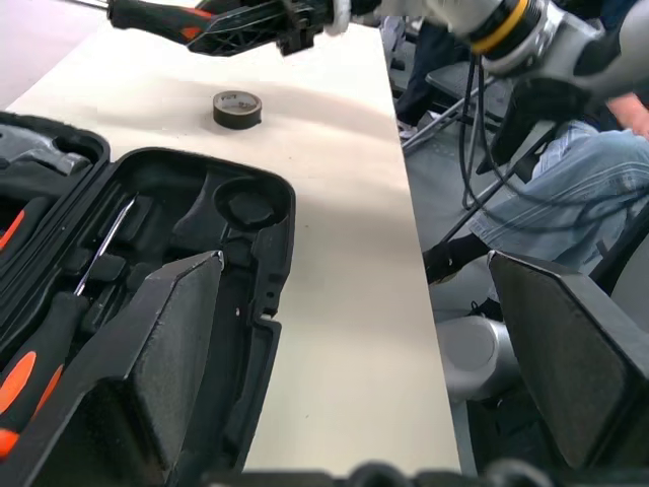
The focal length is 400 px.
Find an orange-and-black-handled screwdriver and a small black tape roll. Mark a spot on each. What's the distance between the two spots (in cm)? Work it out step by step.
Orange-and-black-handled screwdriver: pixel (30, 375), depth ~ 19.2 cm
Small black tape roll: pixel (237, 109), depth ~ 39.7 cm
Difference in the image plane ~ 20.6 cm
Depth difference = 39.7 - 19.2 = 20.5 cm
Straight-line distance = sqrt(difference in the image plane**2 + depth difference**2) = sqrt(20.6**2 + 20.5**2) = 29.1 cm
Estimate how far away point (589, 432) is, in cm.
6.6
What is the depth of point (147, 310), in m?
0.068
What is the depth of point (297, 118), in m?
0.432
